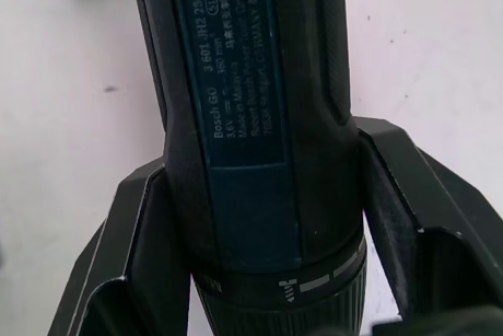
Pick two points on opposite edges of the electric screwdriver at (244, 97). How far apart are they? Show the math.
Actual size ≈ 3.2 cm
Endpoints: (159, 105), (348, 89)
Size in the image = √((348 - 159)² + (105 - 89)²) = 190 px
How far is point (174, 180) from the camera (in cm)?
7.9
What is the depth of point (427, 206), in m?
0.06
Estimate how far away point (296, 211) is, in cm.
7.3
